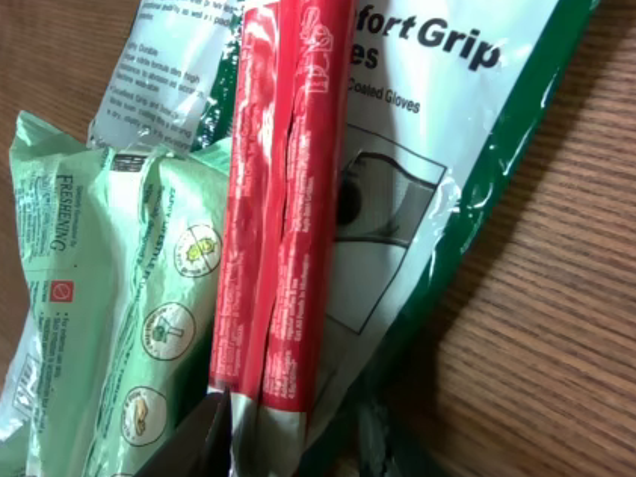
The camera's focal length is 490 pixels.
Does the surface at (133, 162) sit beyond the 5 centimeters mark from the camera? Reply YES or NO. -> YES.
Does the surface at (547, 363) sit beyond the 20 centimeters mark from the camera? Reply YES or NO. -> NO.
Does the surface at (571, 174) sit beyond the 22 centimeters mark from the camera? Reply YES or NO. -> NO.
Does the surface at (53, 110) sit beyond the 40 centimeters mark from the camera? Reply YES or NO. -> NO.
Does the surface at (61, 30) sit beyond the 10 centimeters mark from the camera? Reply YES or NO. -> YES.
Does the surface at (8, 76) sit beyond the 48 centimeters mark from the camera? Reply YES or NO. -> NO.
